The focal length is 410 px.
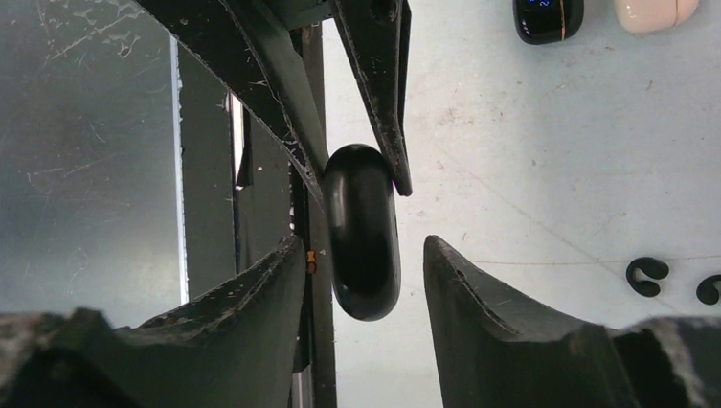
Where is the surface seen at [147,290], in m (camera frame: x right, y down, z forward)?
(-0.220, 0.089, 0.427)

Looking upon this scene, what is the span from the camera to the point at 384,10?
11.0 centimetres

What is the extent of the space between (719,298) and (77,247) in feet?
1.911

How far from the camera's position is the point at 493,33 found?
30.8 cm

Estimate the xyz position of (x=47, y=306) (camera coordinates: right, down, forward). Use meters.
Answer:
(-0.363, 0.118, 0.478)

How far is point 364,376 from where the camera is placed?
355 millimetres

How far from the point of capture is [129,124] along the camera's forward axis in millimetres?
425

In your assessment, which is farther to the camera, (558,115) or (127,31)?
(127,31)

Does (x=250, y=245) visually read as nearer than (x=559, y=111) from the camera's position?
No

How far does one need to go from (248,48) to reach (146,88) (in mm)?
362

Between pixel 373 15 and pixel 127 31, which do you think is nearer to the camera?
pixel 373 15

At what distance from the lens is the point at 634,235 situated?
28.3 centimetres

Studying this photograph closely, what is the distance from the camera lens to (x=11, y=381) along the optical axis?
32mm

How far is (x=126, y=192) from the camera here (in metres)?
0.430

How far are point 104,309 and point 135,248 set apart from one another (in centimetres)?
8.4

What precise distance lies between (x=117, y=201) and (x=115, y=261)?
6.5 cm

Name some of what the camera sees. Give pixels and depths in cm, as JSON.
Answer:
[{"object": "lit display", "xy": [548, 1], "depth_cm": 27.4}]

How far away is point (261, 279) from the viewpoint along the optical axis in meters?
0.101
